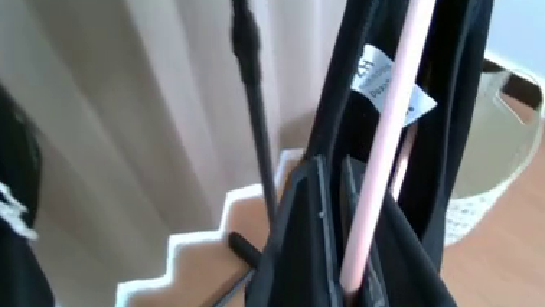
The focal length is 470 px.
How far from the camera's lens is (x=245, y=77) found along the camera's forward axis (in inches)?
23.39

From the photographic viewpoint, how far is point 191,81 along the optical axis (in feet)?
3.141

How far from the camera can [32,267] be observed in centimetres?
46.7

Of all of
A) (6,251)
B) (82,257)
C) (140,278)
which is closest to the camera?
(6,251)

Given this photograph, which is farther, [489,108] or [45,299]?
[489,108]

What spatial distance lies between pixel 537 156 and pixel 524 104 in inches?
7.29

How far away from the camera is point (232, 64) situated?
0.989 metres

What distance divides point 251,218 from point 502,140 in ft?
2.265

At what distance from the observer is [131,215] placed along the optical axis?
998mm

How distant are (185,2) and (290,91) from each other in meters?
0.428

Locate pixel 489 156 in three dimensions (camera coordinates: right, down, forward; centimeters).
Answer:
(56.3, 0.7, 119.8)

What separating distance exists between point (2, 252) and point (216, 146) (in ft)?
2.458

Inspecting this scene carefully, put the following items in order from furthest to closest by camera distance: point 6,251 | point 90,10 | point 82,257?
point 82,257 → point 90,10 → point 6,251

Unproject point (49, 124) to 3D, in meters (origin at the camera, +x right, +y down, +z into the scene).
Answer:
(-0.321, -0.040, 0.705)

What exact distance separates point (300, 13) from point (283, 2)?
58 millimetres

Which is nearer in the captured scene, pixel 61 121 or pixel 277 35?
pixel 61 121

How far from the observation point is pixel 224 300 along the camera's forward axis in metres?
1.191

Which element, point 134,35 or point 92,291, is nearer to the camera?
point 134,35

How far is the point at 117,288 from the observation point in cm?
117.1

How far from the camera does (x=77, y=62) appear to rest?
2.448ft

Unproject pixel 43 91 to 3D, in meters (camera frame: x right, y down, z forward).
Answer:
(-0.320, -0.086, 0.690)

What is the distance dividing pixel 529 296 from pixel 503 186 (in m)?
0.353

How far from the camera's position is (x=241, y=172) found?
4.278 feet
